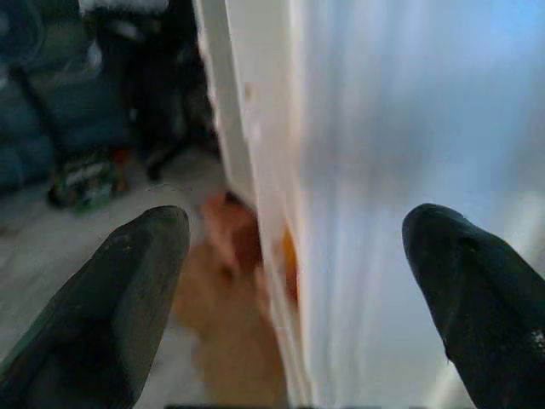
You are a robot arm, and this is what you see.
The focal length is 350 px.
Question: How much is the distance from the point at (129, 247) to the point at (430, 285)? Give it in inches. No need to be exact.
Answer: It's about 3 inches.

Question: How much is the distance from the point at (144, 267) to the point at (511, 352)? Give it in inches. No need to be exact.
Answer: It's about 3 inches.

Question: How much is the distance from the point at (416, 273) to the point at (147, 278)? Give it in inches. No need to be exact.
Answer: It's about 3 inches.

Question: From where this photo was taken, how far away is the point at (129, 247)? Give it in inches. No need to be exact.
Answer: It's about 3 inches away.

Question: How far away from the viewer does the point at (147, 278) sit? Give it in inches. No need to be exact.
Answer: Somewhere near 3 inches.

